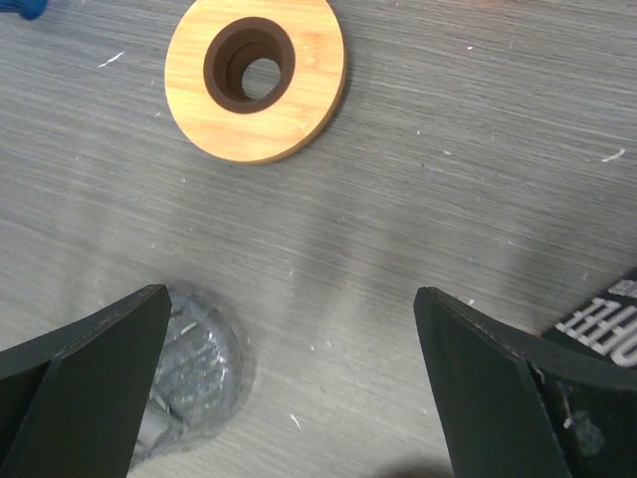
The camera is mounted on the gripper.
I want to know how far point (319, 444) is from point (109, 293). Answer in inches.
about 7.4 in
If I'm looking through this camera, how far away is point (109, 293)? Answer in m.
about 0.318 m
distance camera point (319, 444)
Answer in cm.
about 28.0 cm
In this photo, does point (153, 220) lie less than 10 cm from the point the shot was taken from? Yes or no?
no
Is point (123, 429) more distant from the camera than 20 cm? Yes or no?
no
